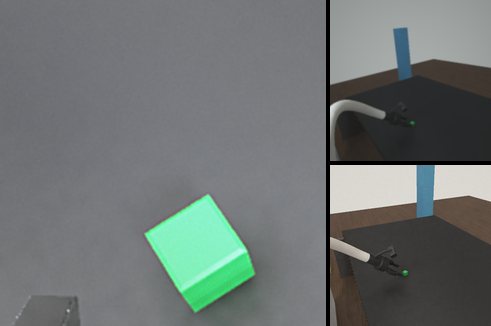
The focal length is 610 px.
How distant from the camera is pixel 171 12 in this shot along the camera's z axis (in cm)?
25.2

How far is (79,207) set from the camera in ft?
0.709

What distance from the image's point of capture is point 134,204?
21.1 centimetres

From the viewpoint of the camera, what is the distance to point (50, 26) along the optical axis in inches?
10.42

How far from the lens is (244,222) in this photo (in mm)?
197
